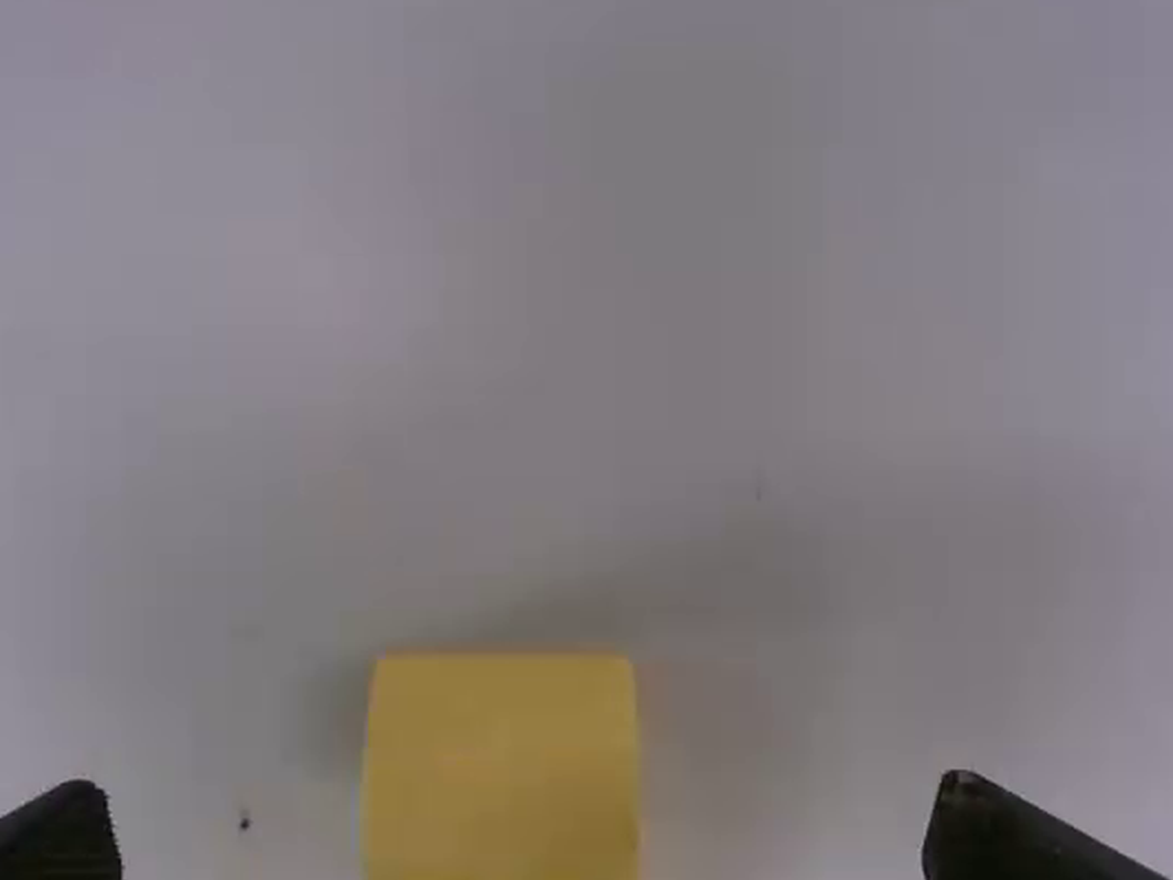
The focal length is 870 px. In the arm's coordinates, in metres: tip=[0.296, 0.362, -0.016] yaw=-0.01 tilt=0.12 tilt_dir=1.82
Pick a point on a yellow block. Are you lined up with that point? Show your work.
Yellow block: pixel (501, 777)
Spot straight below the gripper: (518, 827)
Gap right in the picture ≈ -0.002 m
Gap up in the picture ≈ 0.007 m
Picture right, in the arm's axes = (cos(yaw), sin(yaw)) = (cos(-0.01), sin(-0.01)) = (1.000, -0.010)
Picture up, in the arm's axes = (-sin(yaw), cos(yaw)) = (0.010, 1.000)
Move = gap right × picture right + gap up × picture up = -0.002 × (1.000, -0.010) + 0.007 × (0.010, 1.000) = (-0.002, 0.007) m
Target = tip + move = (0.296, 0.362) + (-0.002, 0.007) = (0.294, 0.369) m
Distance to move = √((-0.002)² + 0.007²) = 0.007 m
Lined up (within 0.02 m)? 0.007 < 0.02, so yes
